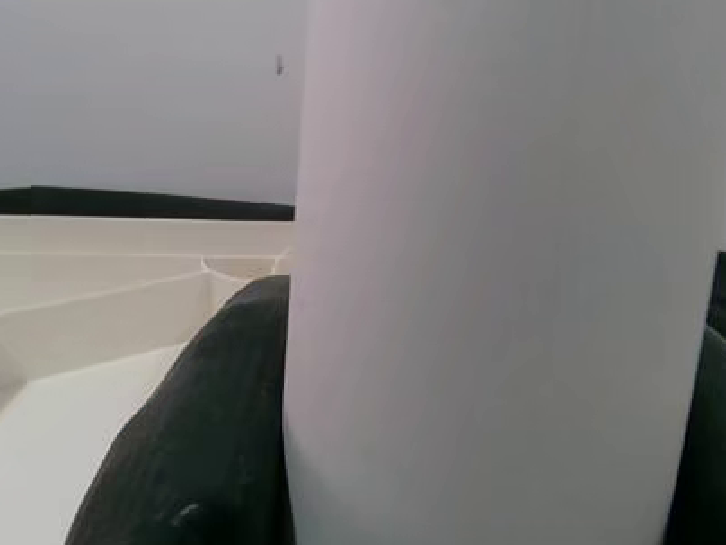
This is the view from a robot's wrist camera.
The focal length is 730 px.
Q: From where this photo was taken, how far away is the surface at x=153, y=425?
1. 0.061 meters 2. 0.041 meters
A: 1
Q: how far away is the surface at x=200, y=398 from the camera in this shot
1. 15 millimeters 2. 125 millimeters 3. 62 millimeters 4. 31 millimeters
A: 3
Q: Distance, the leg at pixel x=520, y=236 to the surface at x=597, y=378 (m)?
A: 0.012 meters
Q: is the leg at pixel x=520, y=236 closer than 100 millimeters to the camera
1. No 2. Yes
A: 2
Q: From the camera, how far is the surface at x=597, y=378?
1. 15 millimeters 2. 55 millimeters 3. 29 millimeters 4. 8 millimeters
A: 2
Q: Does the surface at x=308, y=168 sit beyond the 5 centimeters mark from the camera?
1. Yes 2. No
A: 1
